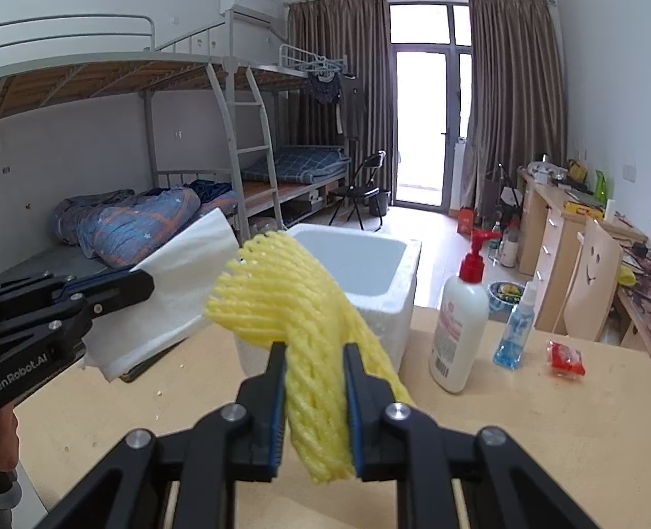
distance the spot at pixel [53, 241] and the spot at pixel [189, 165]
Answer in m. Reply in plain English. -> My estimate is 1.46 m.
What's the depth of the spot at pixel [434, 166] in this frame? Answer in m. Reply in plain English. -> The spot at pixel [434, 166] sits about 3.48 m away.
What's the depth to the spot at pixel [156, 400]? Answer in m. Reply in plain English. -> 0.33 m or so.
